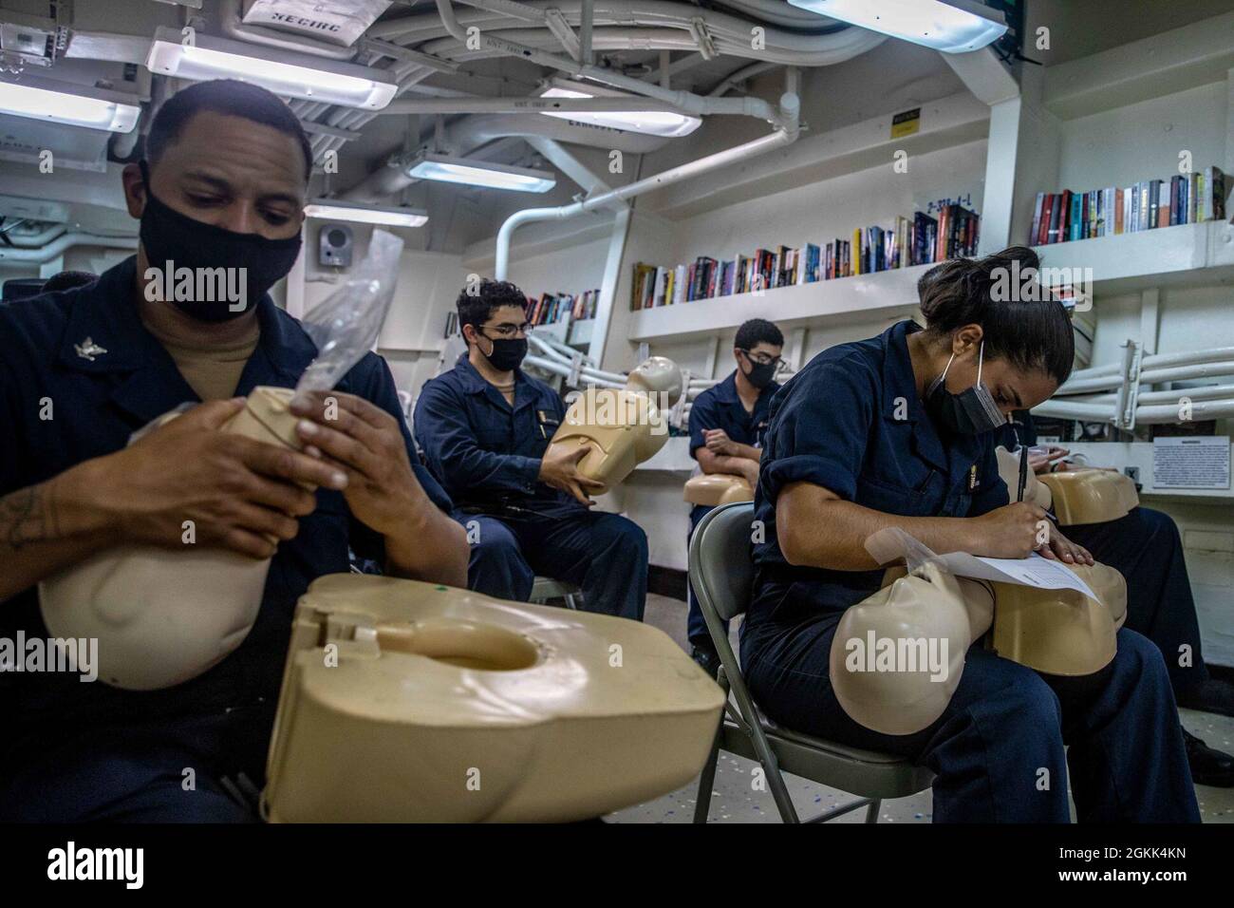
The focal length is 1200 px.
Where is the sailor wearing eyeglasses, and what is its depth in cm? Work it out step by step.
Location: (733, 438)
Opposite edges: (696, 660), (756, 319)
Size in the image = sqrt((756 - 696)^2 + (660 - 319)^2) = 346 px
Physical size ≈ 92.2 cm
Distance = focal length * physical size / size in the image = 1200 * 92.2 / 346 = 319.8 cm
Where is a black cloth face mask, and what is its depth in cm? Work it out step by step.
Location: (211, 255)
Opposite edges: (140, 230), (272, 286)
Size in the image = sqrt((272 - 140)^2 + (286 - 230)^2) = 143 px
Physical size ≈ 16.9 cm
Distance = focal length * physical size / size in the image = 1200 * 16.9 / 143 = 141.8 cm
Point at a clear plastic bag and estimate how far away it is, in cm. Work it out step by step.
Location: (352, 314)
Opposite edges: (309, 390), (395, 236)
Size in the image = sqrt((395 - 309)^2 + (390 - 236)^2) = 176 px
Physical size ≈ 20.1 cm
Distance = focal length * physical size / size in the image = 1200 * 20.1 / 176 = 137.0 cm
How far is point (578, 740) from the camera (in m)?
1.239
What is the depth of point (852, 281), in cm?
357.2
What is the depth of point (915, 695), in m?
1.547
